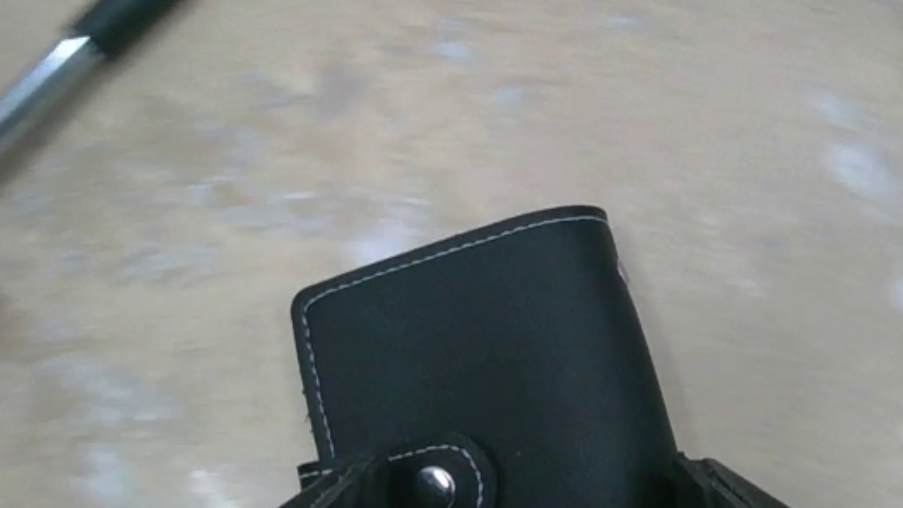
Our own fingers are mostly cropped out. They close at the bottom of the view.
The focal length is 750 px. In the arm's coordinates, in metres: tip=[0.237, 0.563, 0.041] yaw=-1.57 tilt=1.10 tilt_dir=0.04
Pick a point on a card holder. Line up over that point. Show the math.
Card holder: pixel (478, 370)
Where the gripper would land: (531, 497)
Gap right in the image ≈ -0.011 m
Gap up in the image ≈ 0.026 m
Image right, in the arm's axes = (cos(yaw), sin(yaw)) = (cos(-1.57), sin(-1.57)) = (0.001, -1.000)
Image up, in the arm's axes = (-sin(yaw), cos(yaw)) = (1.000, 0.001)
Move = gap right * image right + gap up * image up = -0.011 * (0.001, -1.000) + 0.026 * (1.000, 0.001) = (0.026, 0.011) m
Goal = tip + move = (0.237, 0.563) + (0.026, 0.011) = (0.263, 0.574) m
Distance to move = sqrt(0.026^2 + 0.011^2) = 0.028 m
Lined up to begin with (within 0.02 m)? 0.028 >= 0.02, so no
